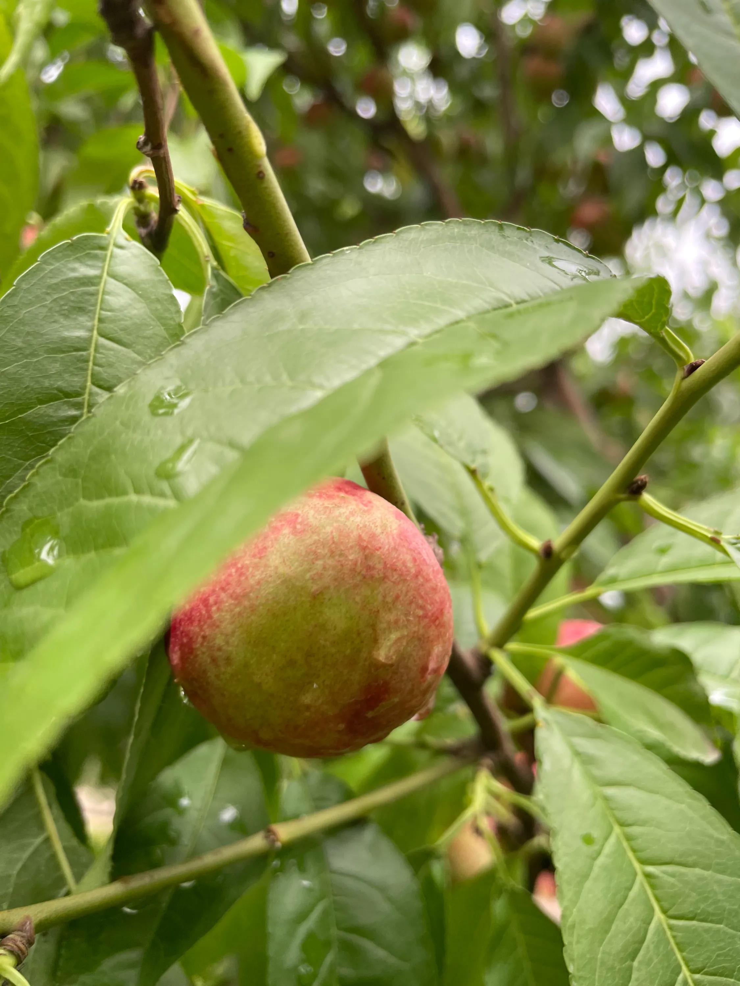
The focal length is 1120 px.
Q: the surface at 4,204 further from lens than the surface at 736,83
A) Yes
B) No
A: A
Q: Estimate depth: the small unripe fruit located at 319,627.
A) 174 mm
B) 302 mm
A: A
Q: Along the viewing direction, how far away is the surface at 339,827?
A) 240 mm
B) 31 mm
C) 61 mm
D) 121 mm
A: A
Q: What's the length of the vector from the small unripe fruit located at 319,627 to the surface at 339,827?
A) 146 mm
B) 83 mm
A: B
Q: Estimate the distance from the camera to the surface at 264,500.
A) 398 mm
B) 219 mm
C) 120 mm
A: C
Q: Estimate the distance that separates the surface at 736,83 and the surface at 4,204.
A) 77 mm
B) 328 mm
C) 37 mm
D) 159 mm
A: D
